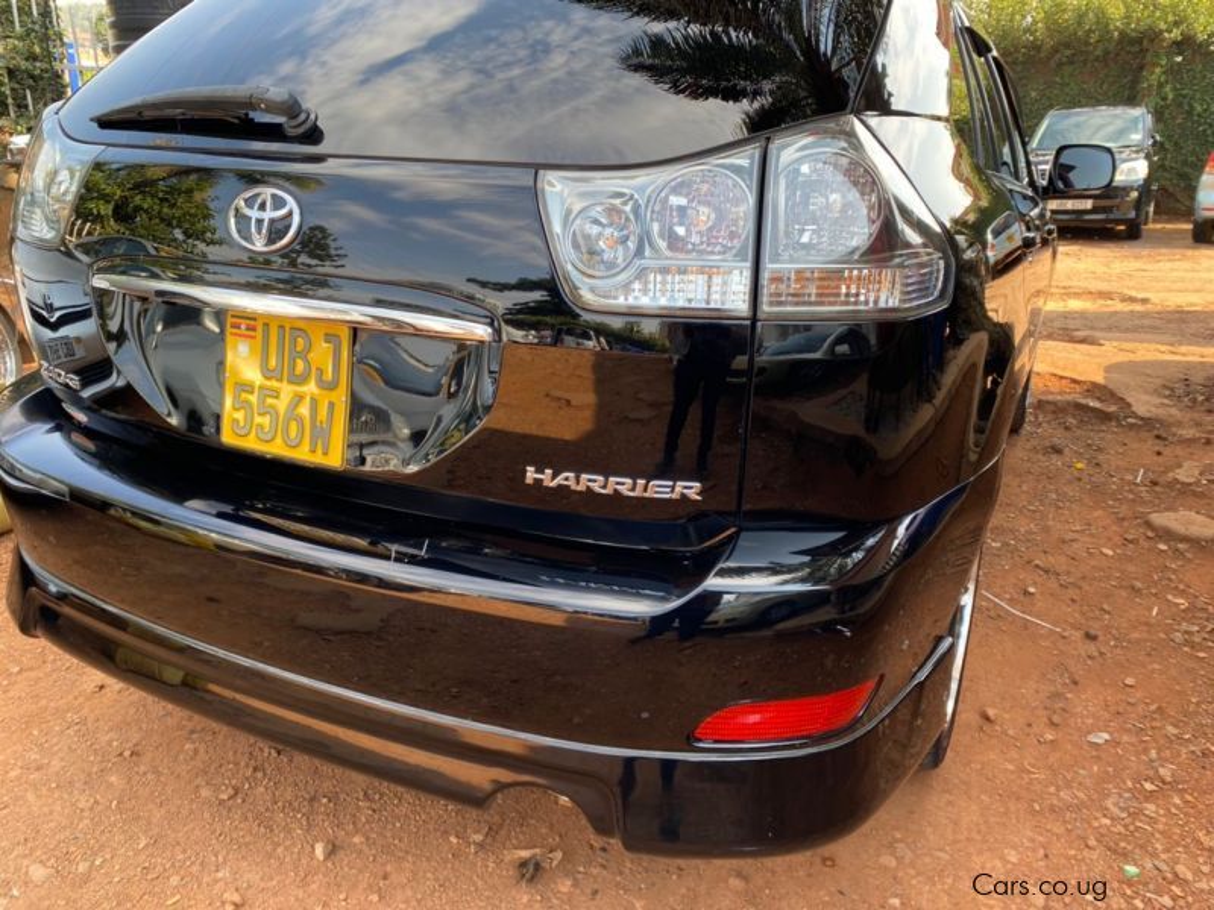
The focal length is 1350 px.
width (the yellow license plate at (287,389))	0.9 feet.
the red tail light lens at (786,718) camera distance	7.1 feet.
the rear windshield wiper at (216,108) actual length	1.2 feet.
